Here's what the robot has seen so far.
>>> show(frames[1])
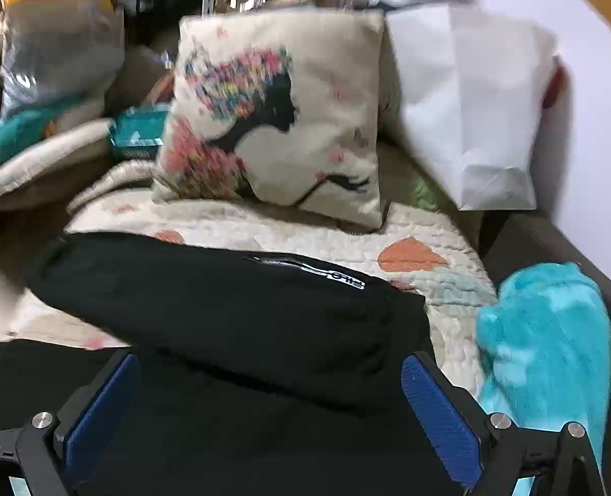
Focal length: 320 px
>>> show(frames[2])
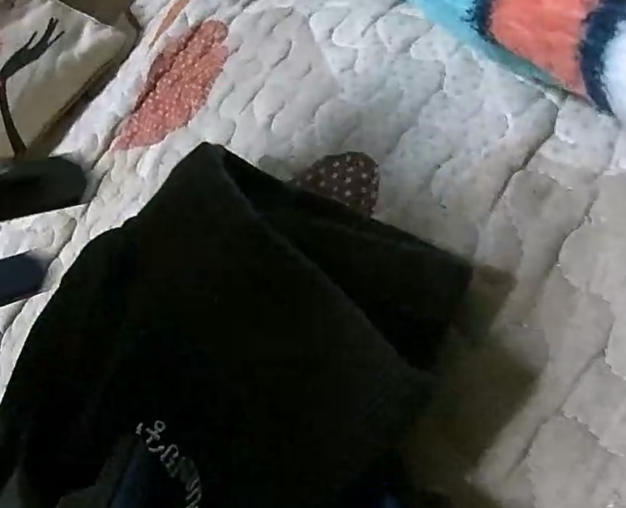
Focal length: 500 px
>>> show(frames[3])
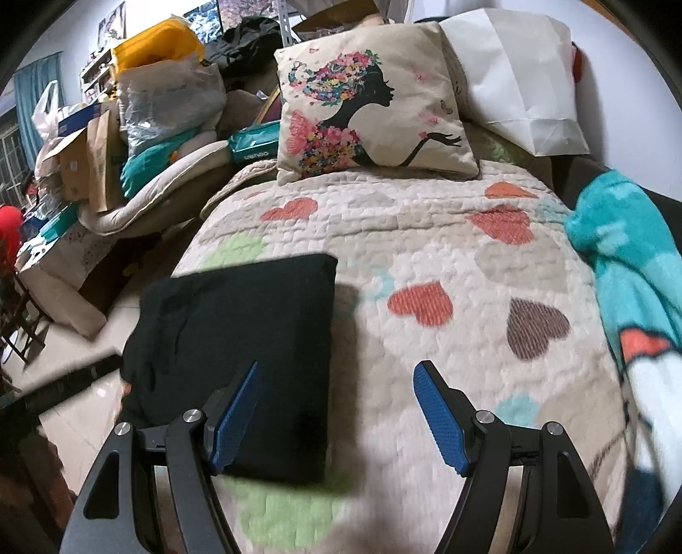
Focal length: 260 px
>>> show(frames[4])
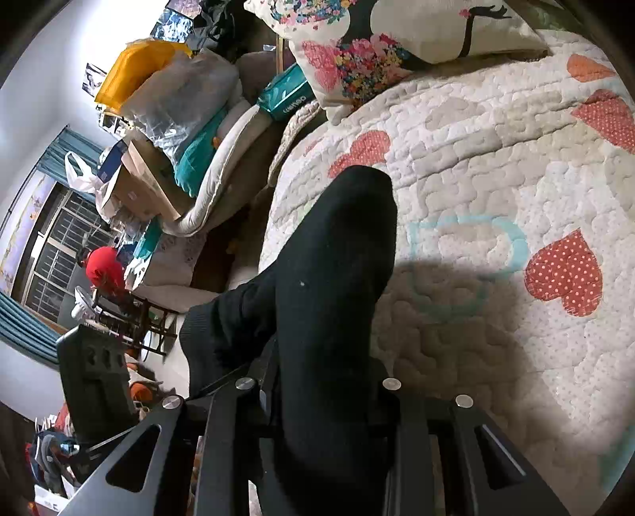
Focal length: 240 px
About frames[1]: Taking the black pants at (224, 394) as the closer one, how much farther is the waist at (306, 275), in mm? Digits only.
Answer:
105
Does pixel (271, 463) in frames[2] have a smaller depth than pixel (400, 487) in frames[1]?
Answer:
Yes.
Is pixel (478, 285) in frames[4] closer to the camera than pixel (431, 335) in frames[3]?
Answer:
Yes.
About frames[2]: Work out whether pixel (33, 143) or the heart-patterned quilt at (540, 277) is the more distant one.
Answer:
pixel (33, 143)
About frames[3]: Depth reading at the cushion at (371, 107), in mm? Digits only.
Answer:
359
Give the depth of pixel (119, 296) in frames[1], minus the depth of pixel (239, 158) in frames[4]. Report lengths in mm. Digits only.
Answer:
-152
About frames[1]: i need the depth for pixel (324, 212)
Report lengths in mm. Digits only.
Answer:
464
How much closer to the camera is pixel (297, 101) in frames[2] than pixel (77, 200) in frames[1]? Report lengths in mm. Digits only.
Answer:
282
